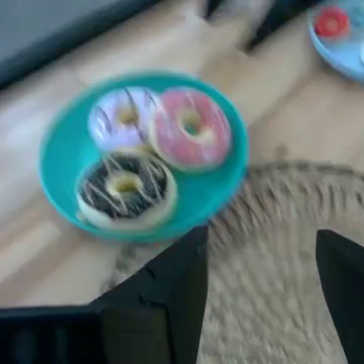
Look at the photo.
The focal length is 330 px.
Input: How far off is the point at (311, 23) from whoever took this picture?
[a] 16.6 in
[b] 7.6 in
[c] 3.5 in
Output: a
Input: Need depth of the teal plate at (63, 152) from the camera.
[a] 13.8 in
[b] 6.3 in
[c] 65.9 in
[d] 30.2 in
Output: a
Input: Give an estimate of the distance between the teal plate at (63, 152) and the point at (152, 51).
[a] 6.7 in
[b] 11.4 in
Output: a
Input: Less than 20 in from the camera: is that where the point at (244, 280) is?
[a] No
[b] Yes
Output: b
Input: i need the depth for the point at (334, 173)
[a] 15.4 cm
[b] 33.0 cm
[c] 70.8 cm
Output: b
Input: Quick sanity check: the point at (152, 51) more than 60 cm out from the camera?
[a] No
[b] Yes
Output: a
